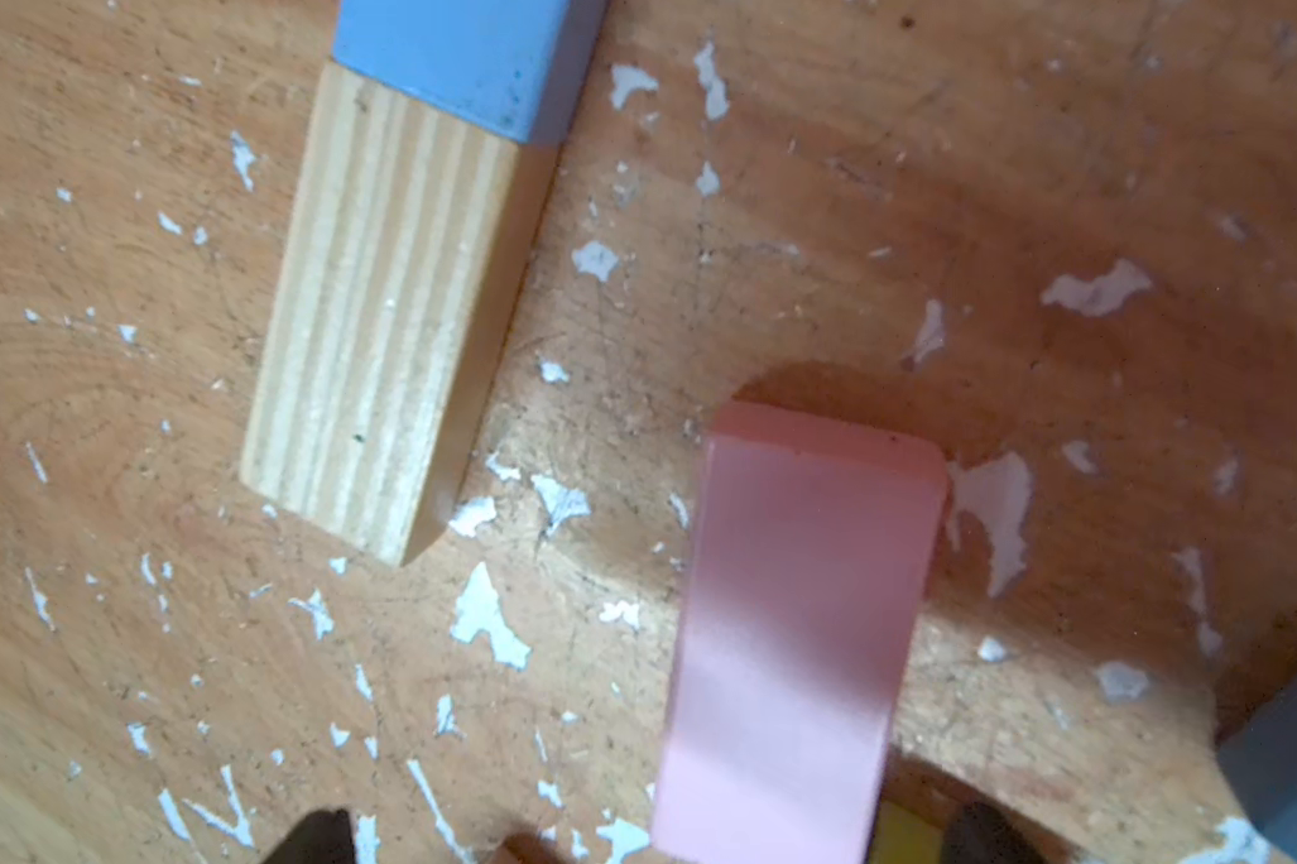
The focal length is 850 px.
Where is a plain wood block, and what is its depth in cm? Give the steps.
Position in the image: (422, 196)
Endpoints: (320, 527), (441, 112)
Apparent size = √((441 − 320)² + (527 − 112)²) = 432 px
Real size ≈ 5.9 cm
Depth = focal length × real size ÷ apparent size = 850 × 5.9 ÷ 432 = 11.6 cm
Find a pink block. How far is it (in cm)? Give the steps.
Position in the image: (818, 497)
Endpoints: (679, 630), (901, 679)
Apparent size = √((901 − 679)² + (679 − 630)²) = 227 px
Real size ≈ 2.9 cm
Depth = focal length × real size ÷ apparent size = 850 × 2.9 ÷ 227 = 10.9 cm
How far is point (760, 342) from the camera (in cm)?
11.9
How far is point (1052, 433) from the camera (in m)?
0.112
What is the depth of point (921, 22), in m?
0.106
